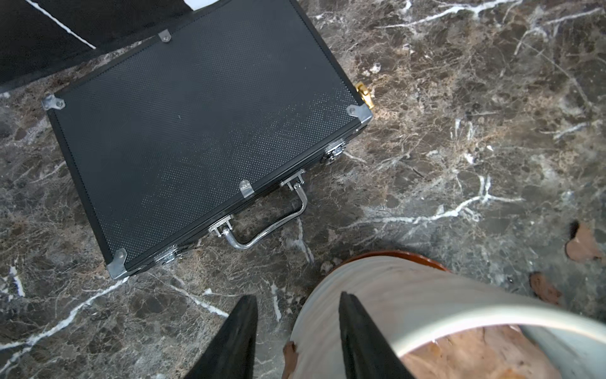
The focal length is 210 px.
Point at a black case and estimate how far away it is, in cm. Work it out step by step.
Position in the image: (196, 131)
Opposite edges: (84, 209), (336, 60)
Size in the image = √((336 - 84)² + (209 - 60)²) = 293 px
Actual size ≈ 29.6 cm
Depth = focal length · actual size / size in the image = 210 · 29.6 / 293 = 21.2 cm
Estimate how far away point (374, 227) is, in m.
0.26
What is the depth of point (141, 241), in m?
0.20
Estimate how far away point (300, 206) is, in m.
0.27
